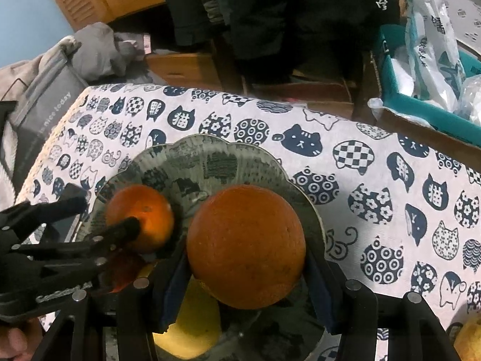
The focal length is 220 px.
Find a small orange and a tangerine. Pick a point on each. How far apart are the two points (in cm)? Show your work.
Small orange: pixel (137, 200), depth ≈ 17.4 cm
Tangerine: pixel (245, 236), depth ≈ 9.0 cm
Gap across the image ≈ 9.3 cm
Depth gap = 17.4 − 9.0 = 8.4 cm
Distance = √(gap across the image² + depth gap²) = √(9.3² + 8.4²) = 12.5 cm
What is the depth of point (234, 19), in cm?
31.9
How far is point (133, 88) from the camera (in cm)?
30.1
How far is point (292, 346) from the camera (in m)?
0.127
